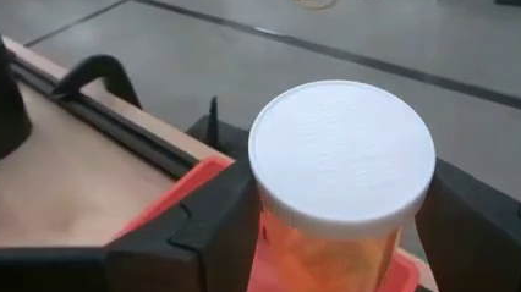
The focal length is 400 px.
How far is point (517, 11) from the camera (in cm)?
221.4
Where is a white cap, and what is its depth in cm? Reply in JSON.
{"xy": [341, 152], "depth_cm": 9.1}
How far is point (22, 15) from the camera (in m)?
2.869
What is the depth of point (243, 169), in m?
0.093
